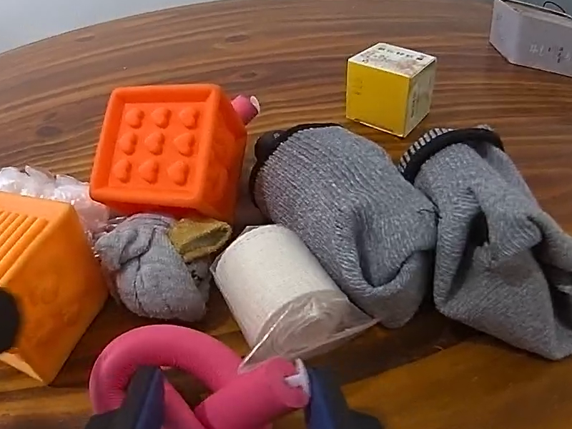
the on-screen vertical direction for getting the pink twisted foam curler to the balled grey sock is up
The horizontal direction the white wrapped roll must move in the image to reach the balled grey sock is left.
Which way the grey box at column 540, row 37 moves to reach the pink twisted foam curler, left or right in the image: left.
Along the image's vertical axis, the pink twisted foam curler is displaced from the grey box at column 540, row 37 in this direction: down.
